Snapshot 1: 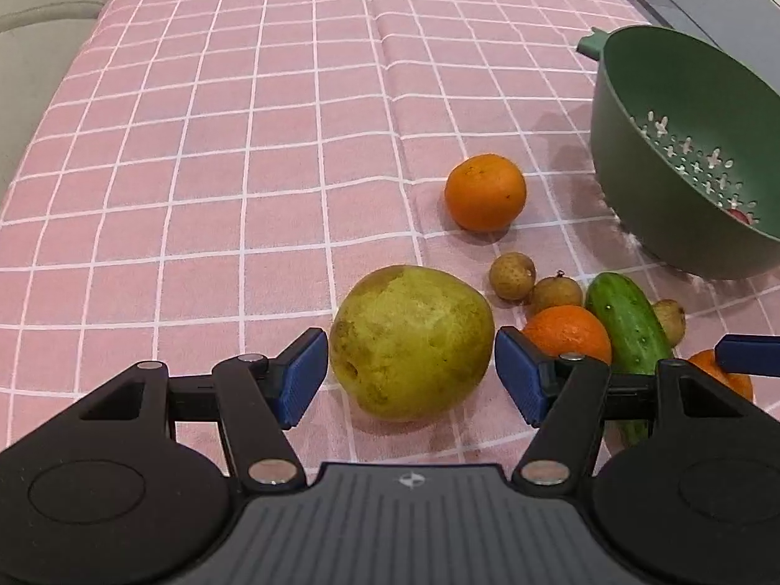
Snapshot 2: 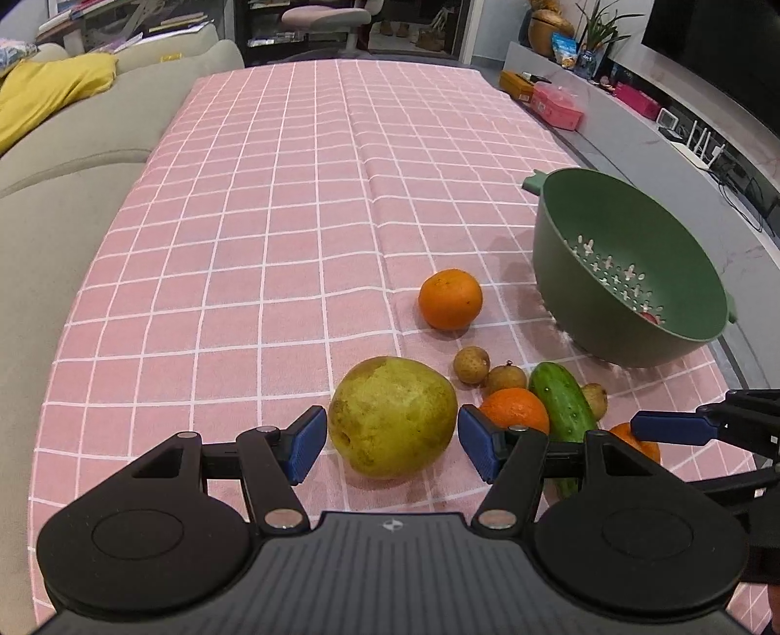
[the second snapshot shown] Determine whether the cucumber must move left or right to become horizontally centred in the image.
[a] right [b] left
b

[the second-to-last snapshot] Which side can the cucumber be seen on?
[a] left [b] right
b

